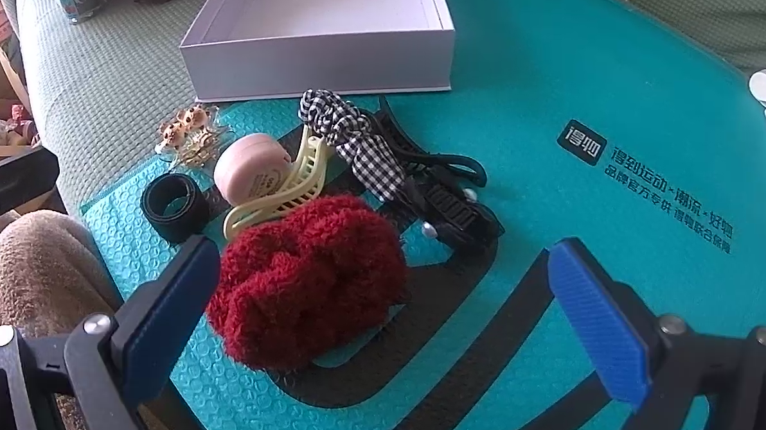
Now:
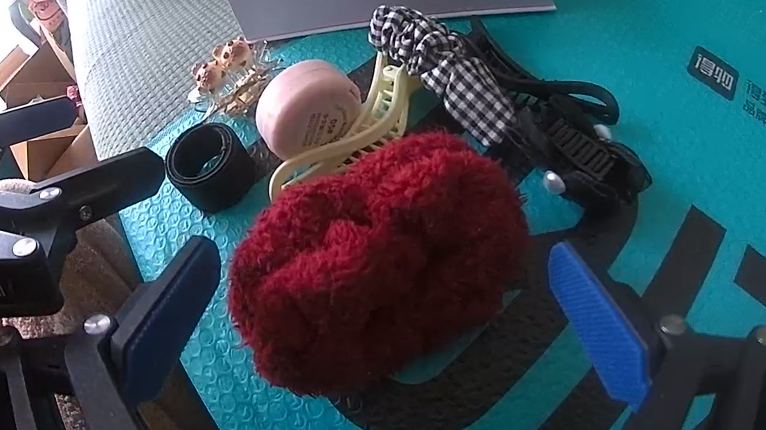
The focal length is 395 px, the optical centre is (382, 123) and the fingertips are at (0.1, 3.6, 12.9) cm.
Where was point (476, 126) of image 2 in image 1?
[375, 187]
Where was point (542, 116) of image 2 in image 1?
[425, 181]
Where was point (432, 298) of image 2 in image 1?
[341, 306]
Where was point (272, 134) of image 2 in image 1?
[227, 188]
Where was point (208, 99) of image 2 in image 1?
[172, 153]
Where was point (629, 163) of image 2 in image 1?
[486, 219]
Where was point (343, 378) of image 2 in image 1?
[284, 356]
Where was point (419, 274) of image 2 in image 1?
[331, 290]
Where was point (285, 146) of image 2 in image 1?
[236, 196]
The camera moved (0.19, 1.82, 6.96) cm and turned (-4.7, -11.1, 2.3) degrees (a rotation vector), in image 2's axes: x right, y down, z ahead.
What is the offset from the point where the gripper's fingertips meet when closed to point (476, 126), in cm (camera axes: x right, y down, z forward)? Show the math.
Same point in image 1: (375, 187)
Lens distortion: small
With the camera's turn undone = (375, 187) rotated by (4.7, 11.1, -2.3) degrees = (454, 153)
Disparity in y = 153 - 126 = 27 px
Pixels from centre = 153 - 123 = 30 px
Depth = (focal length * move down - pixels from centre * move ahead) / disparity = (395 * 1.82 - 30 * 6.96) / 27 = (718.9 - 208.8) / 27 = 510.1 / 27 = 18.9 cm
Right of the camera = (x - centre x) * depth / focal length = (476 - 382) * 18.9 / 395 = 4.5 cm
Down from the camera = (y - centre y) * depth / focal length = (126 - 123) * 18.9 / 395 = 0.1 cm
From the fingertips = (right, down, depth) - fingertips = (4.5, 0.1, 18.9) - (0.1, 3.6, 12.9) = (4.4, -3.5, 6.0) cm
Between the fingers? no
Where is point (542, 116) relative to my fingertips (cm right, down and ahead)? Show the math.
Same point in image 1: (425, 181)
Lens distortion: too large to triangulate
Estimated depth: about 16.8 cm
Right of the camera: about 7.2 cm
Down from the camera: about -0.3 cm
From the fingertips = (right, down, depth) - fingertips = (7.2, -0.3, 16.8) - (0.1, 3.6, 12.9) = (7.1, -3.9, 3.9) cm
Between the fingers? no
